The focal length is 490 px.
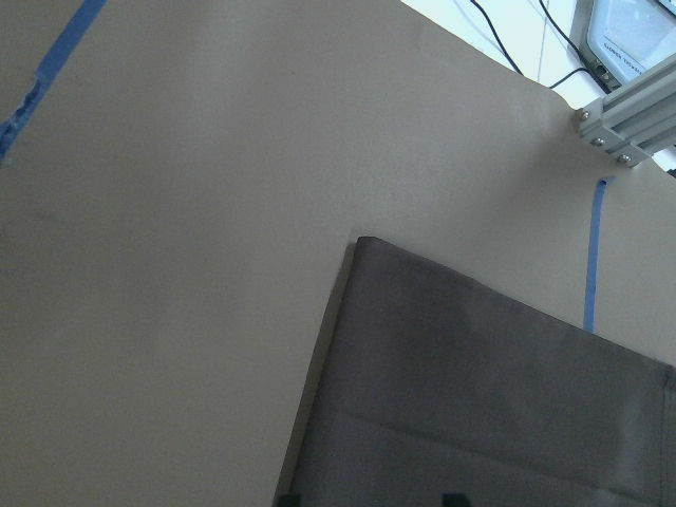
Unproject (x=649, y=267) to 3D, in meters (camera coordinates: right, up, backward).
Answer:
(0.271, -0.010, -0.428)

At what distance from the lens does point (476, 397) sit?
31.8cm

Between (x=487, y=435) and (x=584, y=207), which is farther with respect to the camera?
(x=584, y=207)

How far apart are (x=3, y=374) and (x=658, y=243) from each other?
497 millimetres

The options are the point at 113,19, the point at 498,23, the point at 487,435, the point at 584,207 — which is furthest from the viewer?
the point at 498,23

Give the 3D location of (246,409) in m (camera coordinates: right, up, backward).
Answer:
(-0.048, -0.080, -0.258)

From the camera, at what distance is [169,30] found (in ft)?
0.981

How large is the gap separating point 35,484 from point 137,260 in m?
0.110

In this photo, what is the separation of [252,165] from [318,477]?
7.16 inches

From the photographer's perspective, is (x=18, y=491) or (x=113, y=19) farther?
(x=113, y=19)

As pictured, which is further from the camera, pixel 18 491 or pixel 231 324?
pixel 231 324

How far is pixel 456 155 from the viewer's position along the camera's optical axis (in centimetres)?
36.9

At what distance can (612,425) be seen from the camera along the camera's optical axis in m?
0.360

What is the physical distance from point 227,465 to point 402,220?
0.185m

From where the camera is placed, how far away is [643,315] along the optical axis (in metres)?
0.409

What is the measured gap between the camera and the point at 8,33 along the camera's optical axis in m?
0.260

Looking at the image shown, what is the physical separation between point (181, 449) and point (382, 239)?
6.75 inches

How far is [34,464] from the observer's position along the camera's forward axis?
8.45 inches

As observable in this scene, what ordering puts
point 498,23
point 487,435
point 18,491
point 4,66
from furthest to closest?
1. point 498,23
2. point 487,435
3. point 4,66
4. point 18,491

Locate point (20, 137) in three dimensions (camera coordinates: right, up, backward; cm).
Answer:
(-16.1, 6.0, -24.8)

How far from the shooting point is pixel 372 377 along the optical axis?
291 millimetres

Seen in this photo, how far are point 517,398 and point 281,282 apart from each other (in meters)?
0.180

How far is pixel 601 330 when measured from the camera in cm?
38.4
